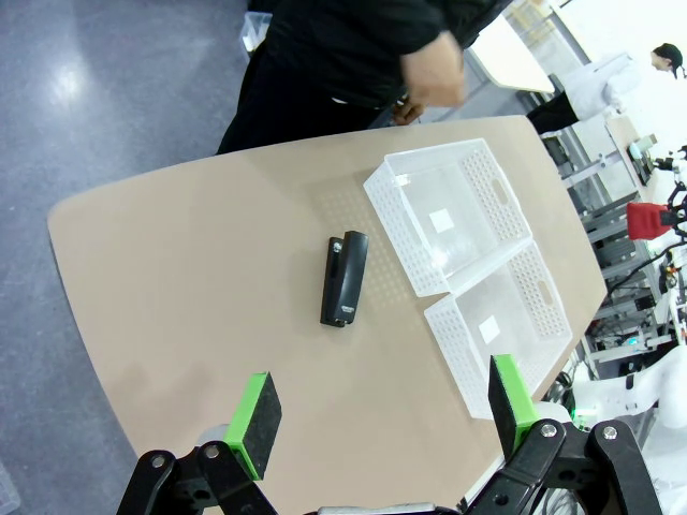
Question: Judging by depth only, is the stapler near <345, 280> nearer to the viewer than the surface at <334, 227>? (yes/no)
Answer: yes

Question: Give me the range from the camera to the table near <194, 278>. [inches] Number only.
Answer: 16.2

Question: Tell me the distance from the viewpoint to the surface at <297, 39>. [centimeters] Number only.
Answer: 55.6

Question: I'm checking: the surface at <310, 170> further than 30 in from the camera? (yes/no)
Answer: no

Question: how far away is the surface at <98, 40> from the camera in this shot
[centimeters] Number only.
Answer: 130.1

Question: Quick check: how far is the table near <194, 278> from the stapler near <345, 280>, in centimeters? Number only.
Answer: 17.4

